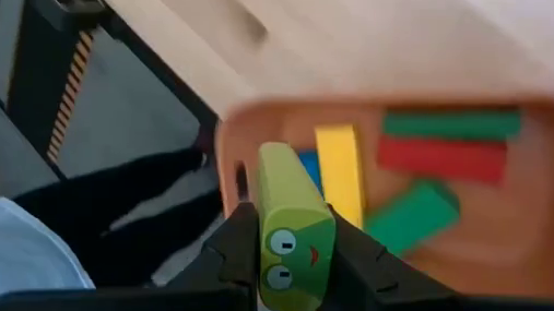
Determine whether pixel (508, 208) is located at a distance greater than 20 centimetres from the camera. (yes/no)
yes
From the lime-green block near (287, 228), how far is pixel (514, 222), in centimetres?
22.8 centimetres
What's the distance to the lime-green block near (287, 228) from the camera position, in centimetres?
7.6 centimetres
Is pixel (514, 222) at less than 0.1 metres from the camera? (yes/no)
no
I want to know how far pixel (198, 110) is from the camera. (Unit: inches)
13.2 inches
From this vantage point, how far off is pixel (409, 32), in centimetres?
23.5 centimetres
